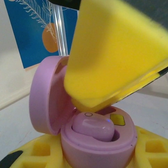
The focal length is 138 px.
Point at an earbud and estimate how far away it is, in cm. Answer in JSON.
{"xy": [92, 127], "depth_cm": 6.3}
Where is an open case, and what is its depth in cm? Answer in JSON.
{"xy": [97, 145], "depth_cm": 5.6}
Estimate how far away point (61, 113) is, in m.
0.08
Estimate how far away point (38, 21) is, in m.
0.69
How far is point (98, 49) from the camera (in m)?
0.04
